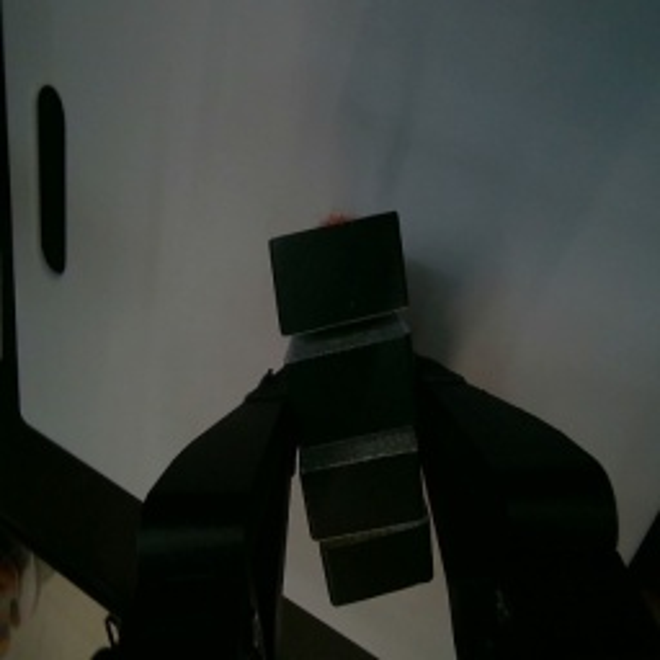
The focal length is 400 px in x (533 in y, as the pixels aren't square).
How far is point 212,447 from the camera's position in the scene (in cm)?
8.9

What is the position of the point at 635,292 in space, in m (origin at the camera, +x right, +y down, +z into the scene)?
(0.122, -0.012, 0.161)

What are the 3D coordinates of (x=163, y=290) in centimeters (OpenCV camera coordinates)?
(-10.1, -1.8, 24.1)

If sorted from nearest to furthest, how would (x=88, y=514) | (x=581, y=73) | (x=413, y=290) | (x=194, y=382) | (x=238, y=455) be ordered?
(x=238, y=455) → (x=581, y=73) → (x=413, y=290) → (x=194, y=382) → (x=88, y=514)

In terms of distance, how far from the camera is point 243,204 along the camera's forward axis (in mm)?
211

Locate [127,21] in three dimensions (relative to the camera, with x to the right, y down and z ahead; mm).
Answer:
(-109, -123, 212)

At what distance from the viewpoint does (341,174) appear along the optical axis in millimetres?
190

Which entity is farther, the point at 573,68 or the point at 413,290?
the point at 413,290

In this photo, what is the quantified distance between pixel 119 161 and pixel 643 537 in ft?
0.997

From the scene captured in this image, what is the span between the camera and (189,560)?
0.070m

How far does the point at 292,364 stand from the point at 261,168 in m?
0.124

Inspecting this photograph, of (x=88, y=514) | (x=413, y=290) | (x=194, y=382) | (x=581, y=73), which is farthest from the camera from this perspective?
(x=88, y=514)

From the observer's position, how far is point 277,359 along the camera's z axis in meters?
0.223

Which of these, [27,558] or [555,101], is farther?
[27,558]

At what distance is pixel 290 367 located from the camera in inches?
4.03

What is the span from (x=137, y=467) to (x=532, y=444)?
272mm

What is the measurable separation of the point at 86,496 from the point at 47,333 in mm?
99

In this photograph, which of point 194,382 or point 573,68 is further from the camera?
point 194,382

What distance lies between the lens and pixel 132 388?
0.876ft

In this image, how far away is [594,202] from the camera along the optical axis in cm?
15.9

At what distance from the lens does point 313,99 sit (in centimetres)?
18.7

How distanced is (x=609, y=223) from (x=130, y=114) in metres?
0.240

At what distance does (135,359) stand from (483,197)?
0.220 metres
